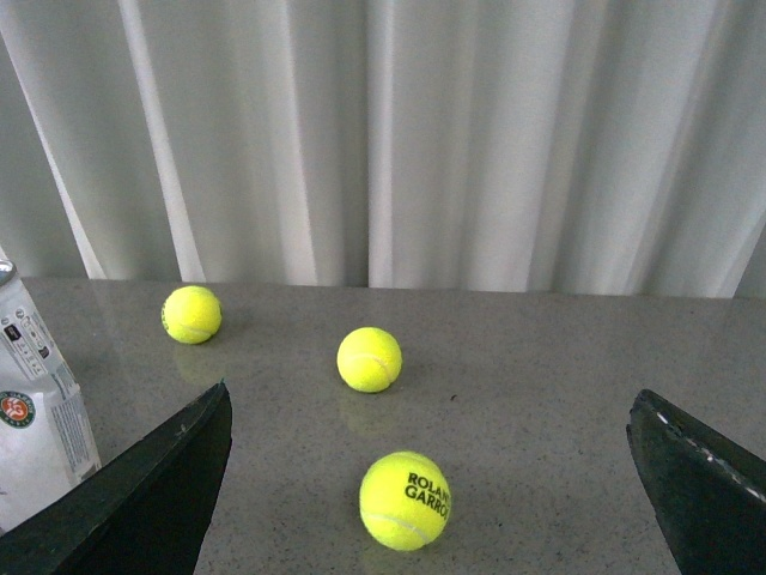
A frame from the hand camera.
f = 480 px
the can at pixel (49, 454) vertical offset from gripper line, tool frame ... Down 18 cm
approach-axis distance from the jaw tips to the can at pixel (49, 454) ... 14 cm
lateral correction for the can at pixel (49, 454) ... Left 23 cm
